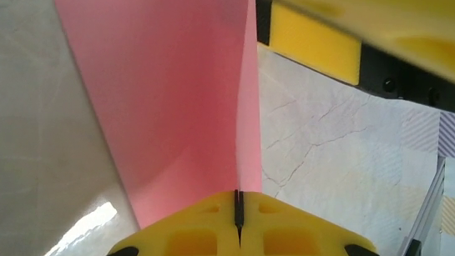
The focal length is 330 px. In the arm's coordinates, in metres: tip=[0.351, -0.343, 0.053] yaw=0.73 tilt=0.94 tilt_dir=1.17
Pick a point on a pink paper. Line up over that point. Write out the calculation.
Pink paper: at (163, 42)
Spot straight below the gripper: (167, 182)
Gap right in the picture: about -0.001 m
Gap up in the picture: about 0.048 m
Picture right, in the arm's axes = (cos(yaw), sin(yaw)) = (cos(0.73), sin(0.73)) = (0.745, 0.667)
Picture up, in the arm's axes = (-sin(yaw), cos(yaw)) = (-0.667, 0.745)
Move = gap right * picture right + gap up * picture up = -0.001 * (0.745, 0.667) + 0.048 * (-0.667, 0.745) = (-0.033, 0.035) m
Goal = tip + move = (0.351, -0.343) + (-0.033, 0.035) = (0.318, -0.308) m
Distance to move = sqrt((-0.033)^2 + 0.035^2) = 0.048 m
Lined up to begin with (within 0.02 m)? 0.048 >= 0.02, so no
